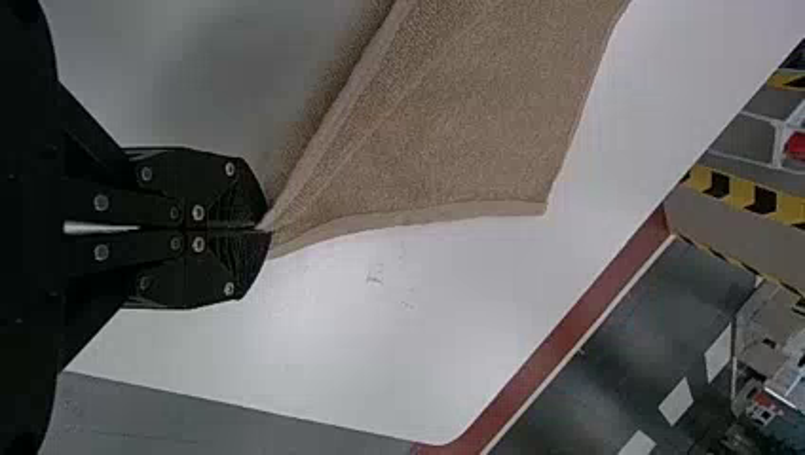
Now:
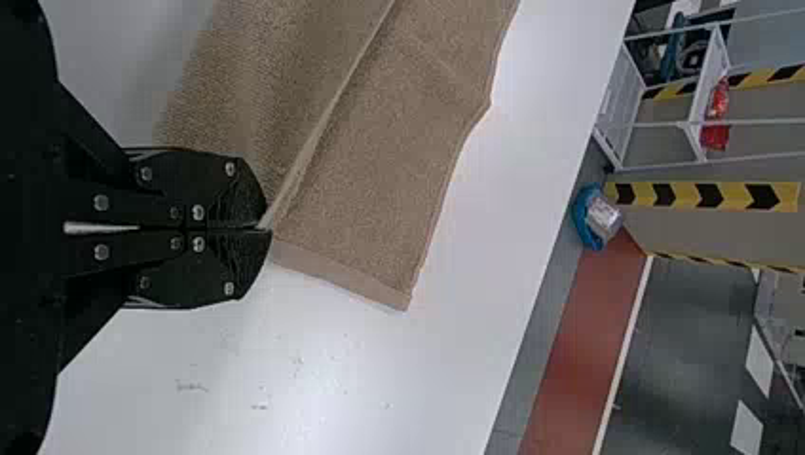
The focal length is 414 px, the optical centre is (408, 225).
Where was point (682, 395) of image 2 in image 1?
[639, 359]
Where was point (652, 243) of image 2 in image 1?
[682, 227]
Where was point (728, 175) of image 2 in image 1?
[791, 188]
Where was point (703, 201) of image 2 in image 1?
[754, 205]
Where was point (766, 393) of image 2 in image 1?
[710, 379]
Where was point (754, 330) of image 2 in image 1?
[729, 326]
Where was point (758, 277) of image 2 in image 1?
[759, 284]
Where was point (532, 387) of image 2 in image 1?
hidden
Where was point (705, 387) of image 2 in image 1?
[661, 359]
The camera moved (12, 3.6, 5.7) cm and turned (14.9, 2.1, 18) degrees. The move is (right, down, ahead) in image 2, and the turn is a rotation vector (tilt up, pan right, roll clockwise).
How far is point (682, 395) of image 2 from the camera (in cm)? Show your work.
In image 1: (639, 359)
Lens distortion: small
Without the rotation = (639, 359) rotated by (-14.9, -2.1, -18) degrees = (691, 398)
Shift in x = 691 - 682 = 9 px, too small to triangulate
Depth by eye ≈ 357.5 cm
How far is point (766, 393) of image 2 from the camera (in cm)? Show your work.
In image 1: (710, 379)
Lens distortion: small
Without the rotation = (710, 379) rotated by (-14.9, -2.1, -18) degrees = (770, 395)
Shift in x = 770 - 766 = 4 px, too small to triangulate
Depth by eye ≈ 607.7 cm
